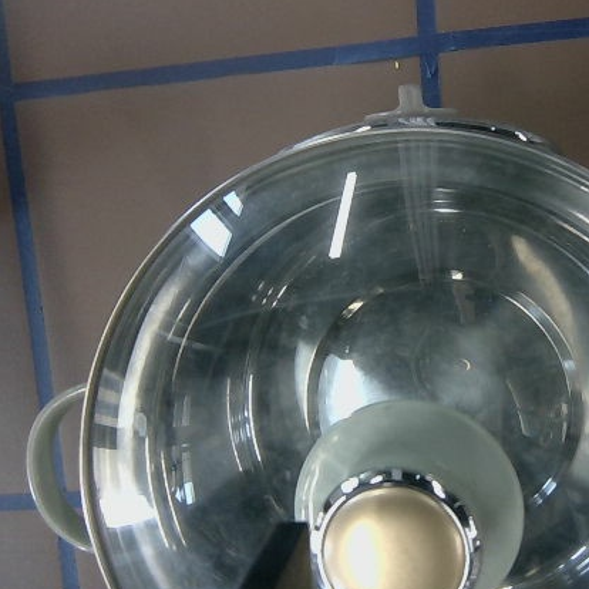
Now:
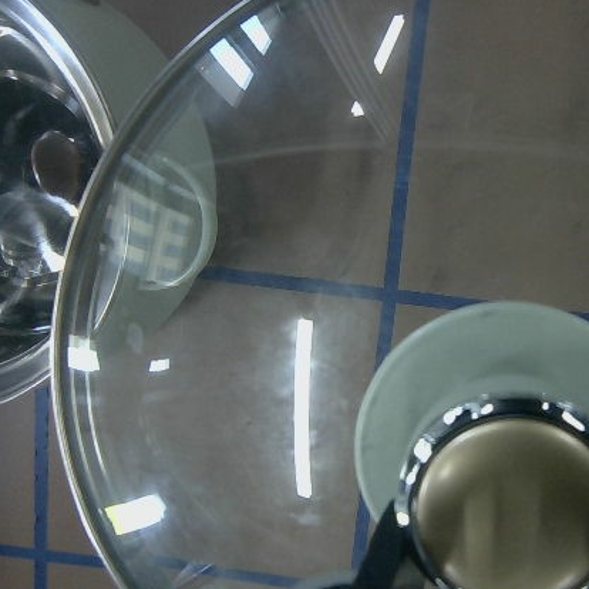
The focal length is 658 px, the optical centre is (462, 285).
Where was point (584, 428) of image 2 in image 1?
moved
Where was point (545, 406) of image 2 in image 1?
moved
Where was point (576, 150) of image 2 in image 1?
out of view
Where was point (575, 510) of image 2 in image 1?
moved
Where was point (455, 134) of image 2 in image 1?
out of view
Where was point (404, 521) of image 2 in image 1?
moved
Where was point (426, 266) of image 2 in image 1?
out of view
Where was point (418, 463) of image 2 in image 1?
moved
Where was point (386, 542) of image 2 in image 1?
on the gripper
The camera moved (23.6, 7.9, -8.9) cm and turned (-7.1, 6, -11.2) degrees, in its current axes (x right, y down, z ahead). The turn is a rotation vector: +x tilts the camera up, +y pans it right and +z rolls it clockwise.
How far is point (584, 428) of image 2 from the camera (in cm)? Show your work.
Same point in image 1: it moved, so can't triangulate
Depth ≈ 12.5 cm
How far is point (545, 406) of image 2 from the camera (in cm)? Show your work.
Same point in image 1: it moved, so can't triangulate
Depth ≈ 12.7 cm
